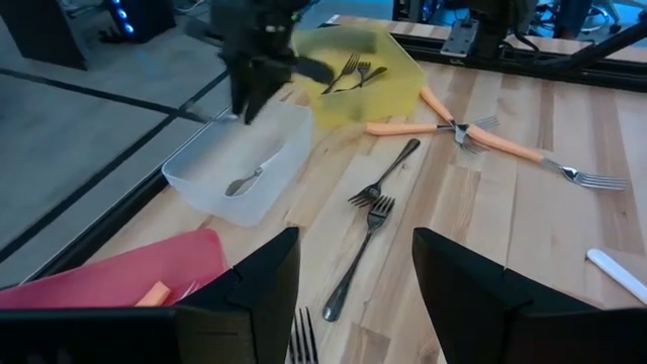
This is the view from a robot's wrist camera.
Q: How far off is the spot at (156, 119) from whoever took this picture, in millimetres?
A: It's 2096 millimetres away.
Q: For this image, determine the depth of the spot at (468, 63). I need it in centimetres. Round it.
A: Roughly 64 centimetres from the viewpoint.
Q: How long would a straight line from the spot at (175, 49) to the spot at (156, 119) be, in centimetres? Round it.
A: About 107 centimetres, straight-line.
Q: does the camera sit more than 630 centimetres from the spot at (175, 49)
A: no
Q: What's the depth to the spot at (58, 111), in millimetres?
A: Around 2268 millimetres.
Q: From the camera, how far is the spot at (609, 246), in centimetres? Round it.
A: It's about 36 centimetres away.
